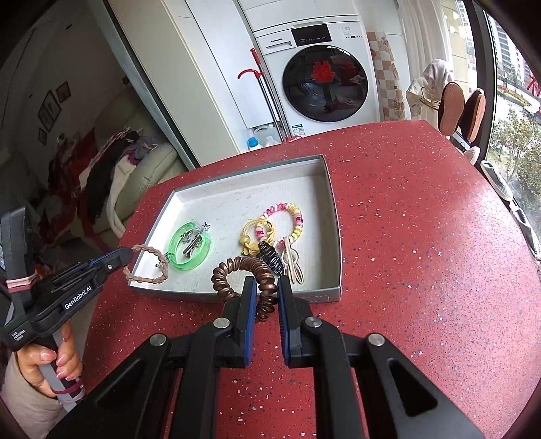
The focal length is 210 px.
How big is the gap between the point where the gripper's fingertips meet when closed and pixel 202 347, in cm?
7.2

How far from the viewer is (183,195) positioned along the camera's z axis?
386mm

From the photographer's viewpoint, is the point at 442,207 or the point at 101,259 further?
the point at 442,207

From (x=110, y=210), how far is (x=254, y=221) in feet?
3.382

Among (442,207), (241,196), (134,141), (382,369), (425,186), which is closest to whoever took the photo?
(382,369)

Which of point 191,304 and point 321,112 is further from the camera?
point 321,112

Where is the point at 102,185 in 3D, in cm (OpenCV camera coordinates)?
(-92.7, -26.0, 90.3)

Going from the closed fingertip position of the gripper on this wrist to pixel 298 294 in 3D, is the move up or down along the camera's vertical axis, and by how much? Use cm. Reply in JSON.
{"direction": "down", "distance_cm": 2.0}

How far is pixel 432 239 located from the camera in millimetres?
184

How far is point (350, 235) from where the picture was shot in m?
0.231

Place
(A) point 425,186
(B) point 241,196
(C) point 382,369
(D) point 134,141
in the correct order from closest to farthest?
1. (C) point 382,369
2. (A) point 425,186
3. (B) point 241,196
4. (D) point 134,141

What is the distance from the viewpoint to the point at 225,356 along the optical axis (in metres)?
0.063

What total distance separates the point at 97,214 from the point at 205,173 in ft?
3.192

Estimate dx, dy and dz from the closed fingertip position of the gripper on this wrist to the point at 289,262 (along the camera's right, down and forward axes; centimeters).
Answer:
(2.6, -0.2, 9.6)

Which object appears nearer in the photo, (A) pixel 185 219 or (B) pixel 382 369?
(B) pixel 382 369

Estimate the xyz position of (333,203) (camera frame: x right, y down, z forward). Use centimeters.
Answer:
(7.7, -3.0, 22.3)

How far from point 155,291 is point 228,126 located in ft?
3.133

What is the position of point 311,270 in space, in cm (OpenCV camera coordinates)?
(5.1, 4.3, 21.9)

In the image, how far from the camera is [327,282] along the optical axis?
7.99 inches

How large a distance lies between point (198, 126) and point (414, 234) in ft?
3.483

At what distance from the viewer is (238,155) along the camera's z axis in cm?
45.3

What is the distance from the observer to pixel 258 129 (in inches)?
49.90

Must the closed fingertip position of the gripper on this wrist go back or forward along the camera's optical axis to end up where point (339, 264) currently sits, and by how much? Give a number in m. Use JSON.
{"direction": "forward", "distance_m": 0.049}

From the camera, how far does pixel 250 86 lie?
102.3cm

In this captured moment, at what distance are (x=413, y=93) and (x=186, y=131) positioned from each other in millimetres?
1139

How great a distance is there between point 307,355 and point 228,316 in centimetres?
3.8

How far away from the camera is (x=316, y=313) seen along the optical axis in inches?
7.46
